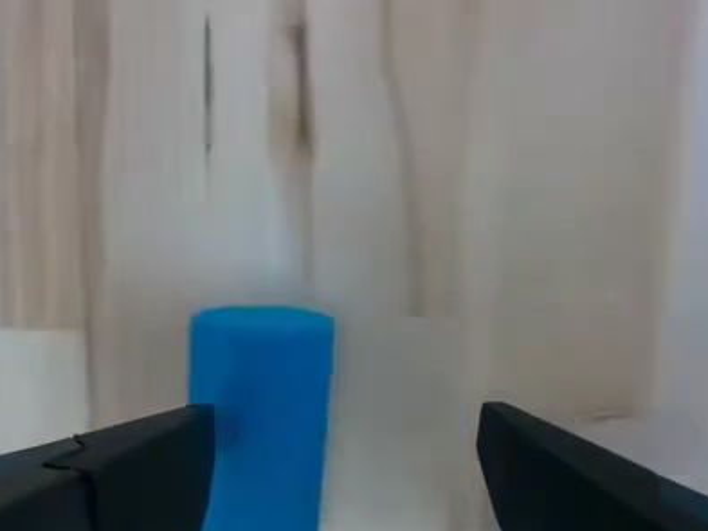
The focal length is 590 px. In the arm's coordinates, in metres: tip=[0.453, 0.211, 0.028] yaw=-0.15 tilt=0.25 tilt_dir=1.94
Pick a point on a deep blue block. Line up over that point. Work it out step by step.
Deep blue block: at (260, 344)
Spot straight below the gripper: (349, 404)
Gap right in the picture ≈ -0.015 m
Gap up in the picture ≈ 0.018 m
Picture right, in the arm's axes = (cos(yaw), sin(yaw)) = (cos(-0.15), sin(-0.15)) = (0.989, -0.149)
Picture up, in the arm's axes = (-sin(yaw), cos(yaw)) = (0.149, 0.989)
Move = gap right * picture right + gap up * picture up = -0.015 * (0.989, -0.149) + 0.018 * (0.149, 0.989) = (-0.012, 0.020) m
New position = tip + move = (0.453, 0.211) + (-0.012, 0.020) = (0.441, 0.231) m
Distance to move = sqrt((-0.012)^2 + 0.020^2) = 0.023 m
Lined up to begin with (within 0.02 m)? 0.023 >= 0.02, so no
